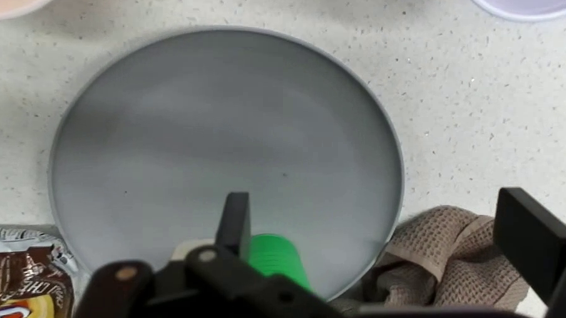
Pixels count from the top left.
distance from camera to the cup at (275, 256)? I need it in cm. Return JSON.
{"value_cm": 35.0}
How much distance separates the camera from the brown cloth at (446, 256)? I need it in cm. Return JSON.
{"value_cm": 36.0}
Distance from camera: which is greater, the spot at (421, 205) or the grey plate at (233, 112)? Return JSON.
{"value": "spot at (421, 205)"}
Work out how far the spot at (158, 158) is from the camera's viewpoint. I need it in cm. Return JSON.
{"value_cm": 34.2}
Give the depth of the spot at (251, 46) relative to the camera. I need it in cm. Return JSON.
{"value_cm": 30.3}
